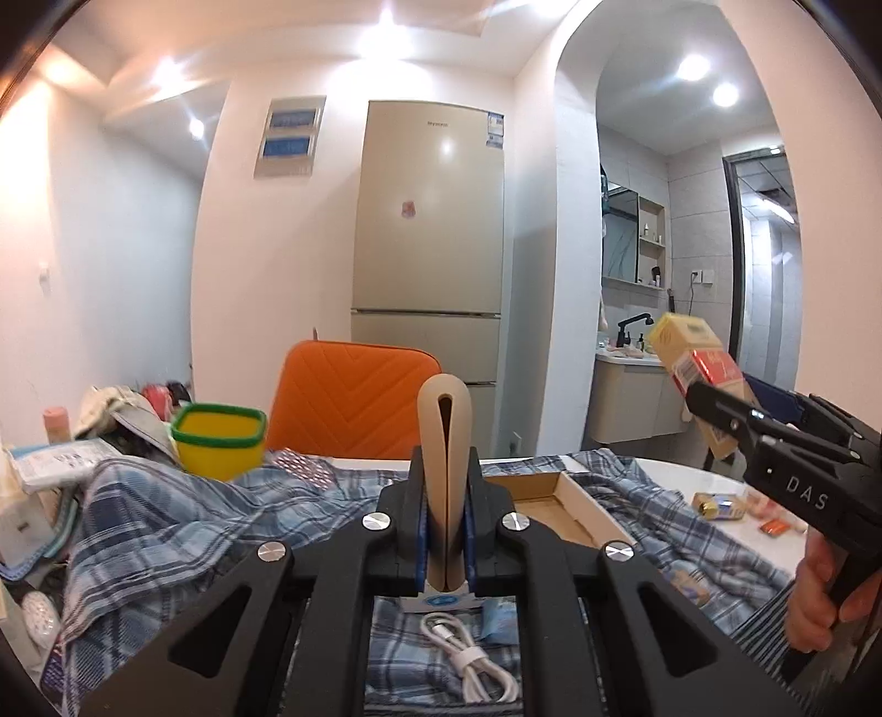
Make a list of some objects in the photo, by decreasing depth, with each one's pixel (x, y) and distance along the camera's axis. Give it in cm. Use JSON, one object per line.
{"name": "beige refrigerator", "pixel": [429, 245], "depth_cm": 110.5}
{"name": "orange chair", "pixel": [342, 400], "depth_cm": 63.9}
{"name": "open cardboard box", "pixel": [554, 500], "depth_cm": 43.8}
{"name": "yellow green basket", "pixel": [221, 442], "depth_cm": 35.9}
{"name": "blue plastic packet", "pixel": [499, 615], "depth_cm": 21.9}
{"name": "white cable", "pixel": [445, 631], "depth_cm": 20.7}

